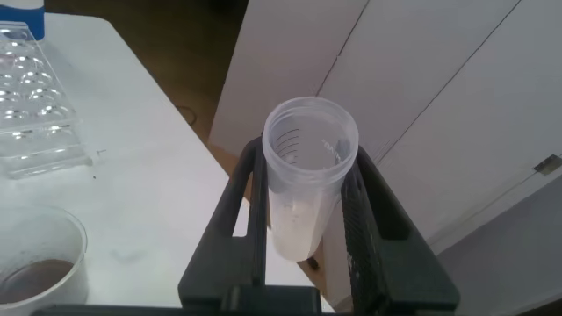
point column 36, row 214 depth from viewpoint = 23.2 cm.
farther from lens, point column 183, row 140 or point column 400, row 107 = Point column 400, row 107.
camera range to point column 338, row 47 = 112.4 cm.
farther of point column 253, row 55 and point column 456, row 173 = Point column 253, row 55.
point column 181, row 147 distance to camera = 47.0 cm.
